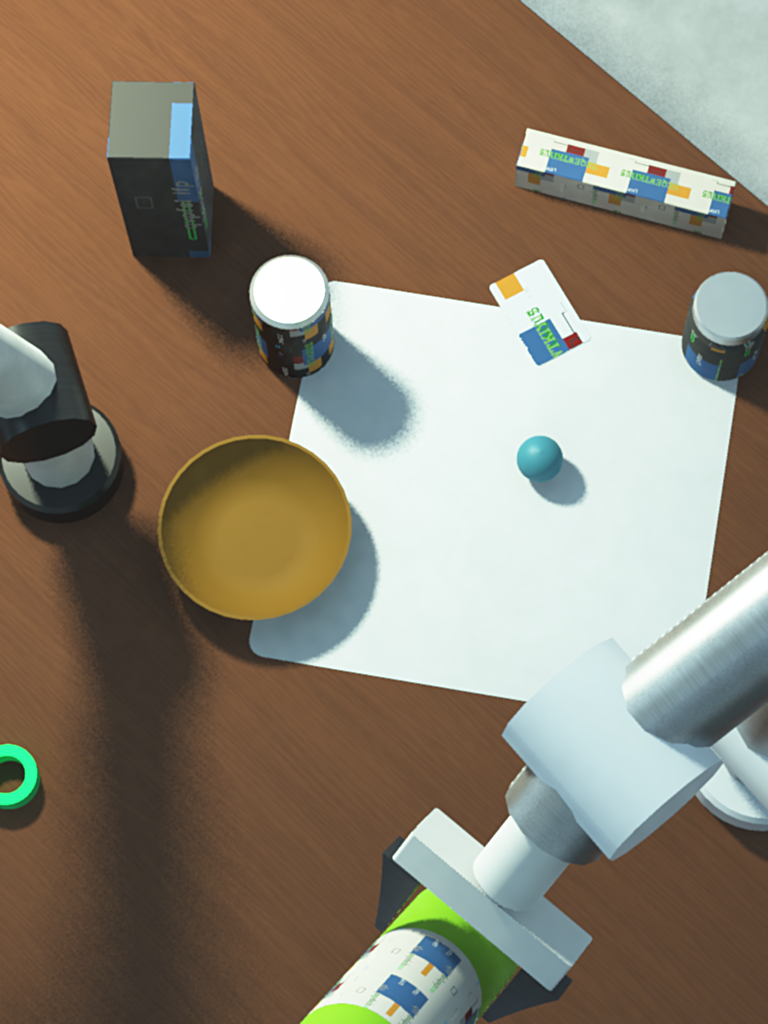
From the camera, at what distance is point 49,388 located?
2064 mm

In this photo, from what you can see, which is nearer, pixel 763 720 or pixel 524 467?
pixel 763 720

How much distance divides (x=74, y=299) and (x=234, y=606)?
1.057 feet

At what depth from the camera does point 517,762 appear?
7.192ft

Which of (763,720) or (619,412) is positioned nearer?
(763,720)

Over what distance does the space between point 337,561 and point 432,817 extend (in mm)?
460

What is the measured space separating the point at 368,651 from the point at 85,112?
56.2 centimetres

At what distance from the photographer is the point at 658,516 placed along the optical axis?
2255 millimetres

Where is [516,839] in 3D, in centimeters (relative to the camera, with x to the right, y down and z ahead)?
(8.6, 21.3, 173.3)

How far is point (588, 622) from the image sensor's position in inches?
87.70

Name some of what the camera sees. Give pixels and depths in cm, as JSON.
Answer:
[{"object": "jar", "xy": [725, 326], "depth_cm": 220.5}, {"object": "can", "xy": [292, 316], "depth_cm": 218.6}]

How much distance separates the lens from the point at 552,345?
90.71 inches

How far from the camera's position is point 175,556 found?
2225 millimetres

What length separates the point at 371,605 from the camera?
223.6cm

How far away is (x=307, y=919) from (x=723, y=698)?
23.90 inches

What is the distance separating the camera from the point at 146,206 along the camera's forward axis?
223.7cm

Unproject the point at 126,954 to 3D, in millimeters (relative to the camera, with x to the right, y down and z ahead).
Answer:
(-208, 358, 2149)

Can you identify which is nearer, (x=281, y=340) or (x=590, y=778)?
(x=590, y=778)
